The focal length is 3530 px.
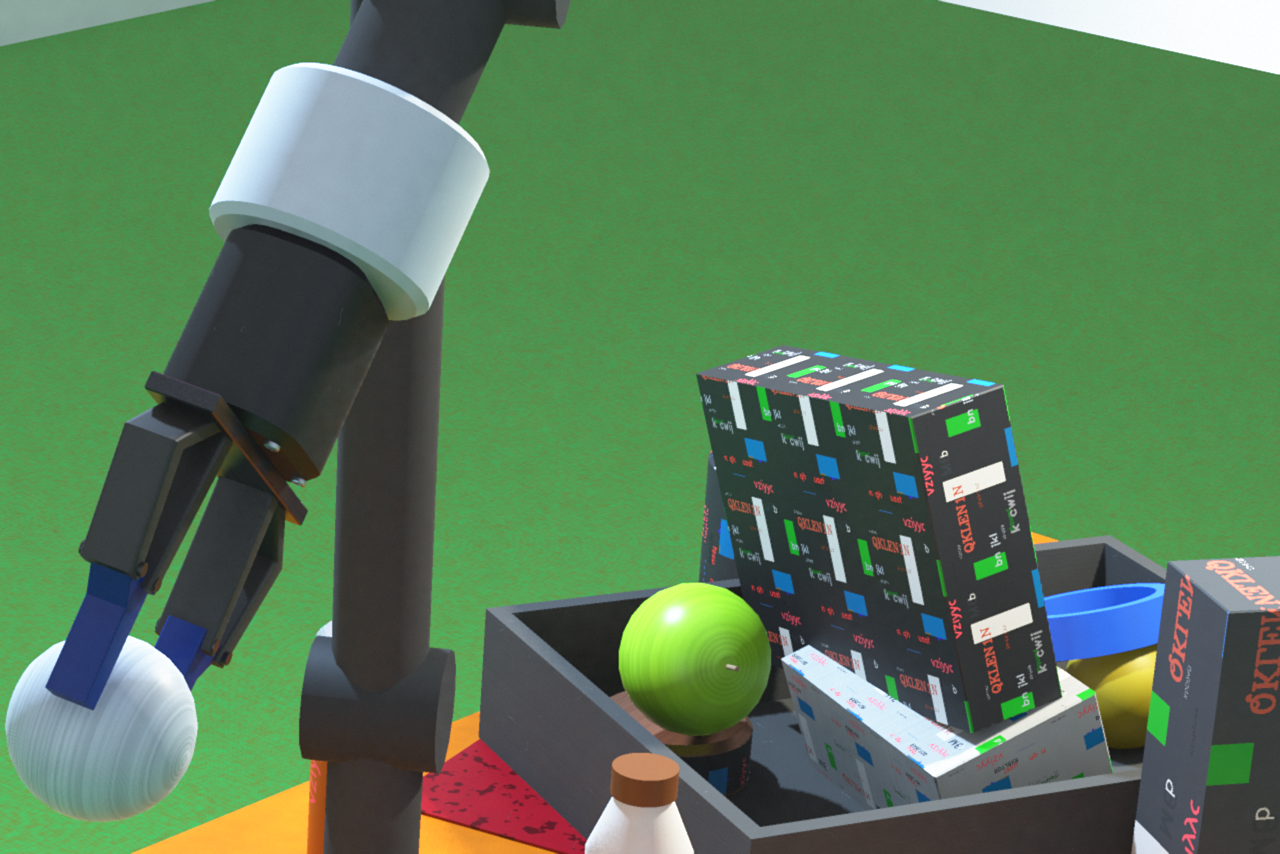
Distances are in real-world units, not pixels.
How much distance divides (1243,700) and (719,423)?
36.9 cm

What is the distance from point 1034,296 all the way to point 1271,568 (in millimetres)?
3520

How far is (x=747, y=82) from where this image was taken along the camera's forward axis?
20.938 feet

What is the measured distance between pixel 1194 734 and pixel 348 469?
42.1 centimetres

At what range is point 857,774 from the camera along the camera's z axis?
72.26 inches

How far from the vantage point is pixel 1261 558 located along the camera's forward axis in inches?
66.53

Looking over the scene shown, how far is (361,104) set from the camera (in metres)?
1.07

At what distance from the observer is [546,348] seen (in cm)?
477.1

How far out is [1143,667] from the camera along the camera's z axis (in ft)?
6.27

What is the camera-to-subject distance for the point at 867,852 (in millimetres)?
1667

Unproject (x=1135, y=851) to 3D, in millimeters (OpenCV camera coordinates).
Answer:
(242, 207, 1722)

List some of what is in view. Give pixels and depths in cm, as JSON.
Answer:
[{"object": "ball", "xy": [104, 741], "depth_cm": 103.2}]

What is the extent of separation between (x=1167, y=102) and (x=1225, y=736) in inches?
193.99

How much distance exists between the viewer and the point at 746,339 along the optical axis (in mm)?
4873

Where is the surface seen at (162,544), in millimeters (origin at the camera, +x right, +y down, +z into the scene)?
(-140, 35, 1037)

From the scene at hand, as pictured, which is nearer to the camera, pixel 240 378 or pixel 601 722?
pixel 240 378

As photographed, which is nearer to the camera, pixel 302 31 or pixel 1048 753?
pixel 1048 753

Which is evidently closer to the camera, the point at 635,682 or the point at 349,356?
the point at 349,356
